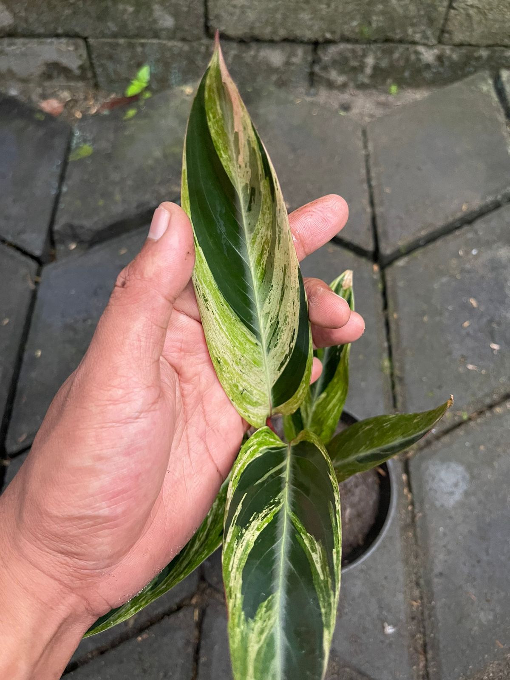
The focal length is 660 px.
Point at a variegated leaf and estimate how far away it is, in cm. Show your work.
Location: (244, 256)
Opposite edges: (217, 41), (266, 420)
Size in pixels = √((266 − 217)² + (420 − 41)²) = 382 px
Actual size ≈ 15.0 cm
Depth = focal length × actual size ÷ size in pixels = 660 × 15.0 ÷ 382 = 25.9 cm
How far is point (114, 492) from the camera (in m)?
0.260
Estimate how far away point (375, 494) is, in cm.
37.8
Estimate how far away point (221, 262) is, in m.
0.262
